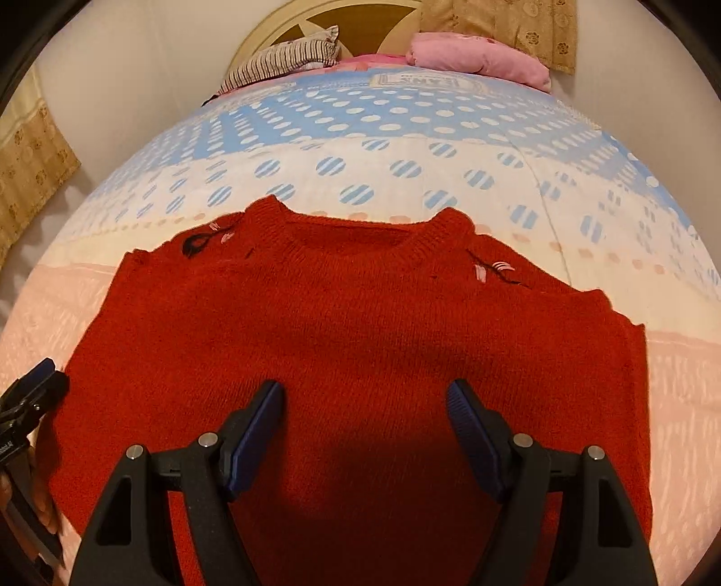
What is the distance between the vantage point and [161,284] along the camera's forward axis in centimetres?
17.3

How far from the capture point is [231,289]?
0.157 metres

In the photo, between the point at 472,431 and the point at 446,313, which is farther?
the point at 446,313

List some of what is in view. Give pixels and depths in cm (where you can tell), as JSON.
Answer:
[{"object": "bedspread", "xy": [405, 162], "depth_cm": 24.0}, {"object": "headboard", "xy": [288, 27]}, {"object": "red sweater", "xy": [352, 325], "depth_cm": 13.3}]

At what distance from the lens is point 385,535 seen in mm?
85

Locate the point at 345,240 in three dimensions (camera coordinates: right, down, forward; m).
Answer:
(-0.011, -0.045, 0.177)

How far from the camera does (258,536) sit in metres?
0.085

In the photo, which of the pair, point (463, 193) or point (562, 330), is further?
point (463, 193)

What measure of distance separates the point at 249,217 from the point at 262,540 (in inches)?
8.28

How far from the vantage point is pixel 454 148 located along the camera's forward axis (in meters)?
0.255

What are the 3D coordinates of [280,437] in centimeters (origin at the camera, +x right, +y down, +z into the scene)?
(-3.6, 5.6, 10.9)

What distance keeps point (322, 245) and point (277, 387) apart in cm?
9.9

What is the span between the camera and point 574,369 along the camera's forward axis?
10.9cm

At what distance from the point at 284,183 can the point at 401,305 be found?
182 mm

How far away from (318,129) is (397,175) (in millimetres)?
183

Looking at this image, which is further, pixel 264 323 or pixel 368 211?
pixel 368 211

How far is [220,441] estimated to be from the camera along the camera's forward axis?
0.232 ft

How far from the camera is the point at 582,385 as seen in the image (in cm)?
10.2
